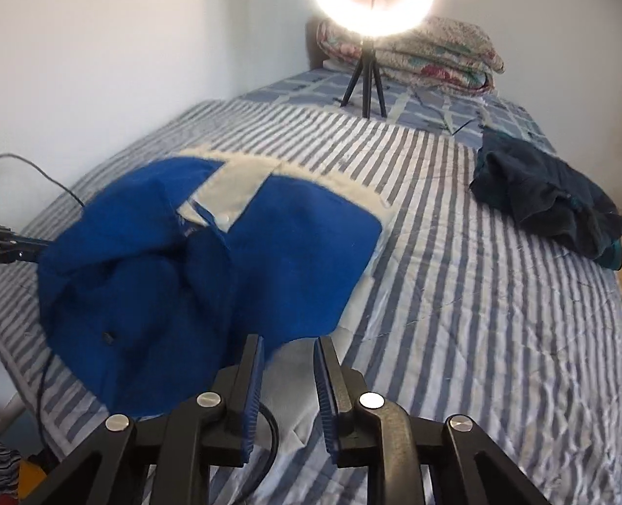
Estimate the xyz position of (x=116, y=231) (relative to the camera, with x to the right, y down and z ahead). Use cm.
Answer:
(-16.8, -2.0, 21.8)

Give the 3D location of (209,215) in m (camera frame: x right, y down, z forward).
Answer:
(-0.089, -0.033, 0.251)

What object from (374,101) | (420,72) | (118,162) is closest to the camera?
(118,162)

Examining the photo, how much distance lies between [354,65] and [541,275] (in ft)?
3.647

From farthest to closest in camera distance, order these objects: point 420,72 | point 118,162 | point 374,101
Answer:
point 420,72 → point 374,101 → point 118,162

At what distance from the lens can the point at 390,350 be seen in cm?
23.7

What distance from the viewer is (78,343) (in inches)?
6.80

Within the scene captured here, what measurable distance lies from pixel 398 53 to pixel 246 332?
1.215 m

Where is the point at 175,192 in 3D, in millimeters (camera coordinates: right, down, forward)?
(-135, -61, 272)

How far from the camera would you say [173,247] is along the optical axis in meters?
0.227

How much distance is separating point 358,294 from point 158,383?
18.6cm

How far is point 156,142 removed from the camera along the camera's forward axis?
0.537 m

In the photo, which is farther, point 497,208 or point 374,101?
point 374,101

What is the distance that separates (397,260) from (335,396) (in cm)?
25.1

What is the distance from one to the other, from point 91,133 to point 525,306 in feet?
2.470

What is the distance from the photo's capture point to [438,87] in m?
0.984

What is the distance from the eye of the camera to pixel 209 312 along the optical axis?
18.3cm

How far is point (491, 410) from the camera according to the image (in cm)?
19.2

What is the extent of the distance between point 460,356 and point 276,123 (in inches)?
21.60

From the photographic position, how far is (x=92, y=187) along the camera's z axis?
1.372 feet

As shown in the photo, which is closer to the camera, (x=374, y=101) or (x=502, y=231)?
(x=502, y=231)

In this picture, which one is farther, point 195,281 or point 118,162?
point 118,162

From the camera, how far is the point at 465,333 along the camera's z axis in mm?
245
